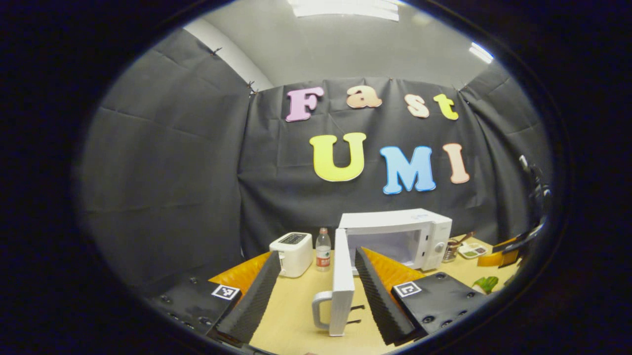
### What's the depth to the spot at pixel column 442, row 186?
77.4 centimeters.

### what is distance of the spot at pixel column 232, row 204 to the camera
90.3 centimeters.

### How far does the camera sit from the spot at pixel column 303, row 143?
99.0 centimeters.

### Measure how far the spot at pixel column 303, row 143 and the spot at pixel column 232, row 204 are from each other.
64.7 centimeters.

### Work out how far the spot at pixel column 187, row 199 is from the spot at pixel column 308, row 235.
64.2 centimeters.

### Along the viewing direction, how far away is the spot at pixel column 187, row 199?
59.3 centimeters.

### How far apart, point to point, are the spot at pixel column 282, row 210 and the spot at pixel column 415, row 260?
77.9 centimeters.

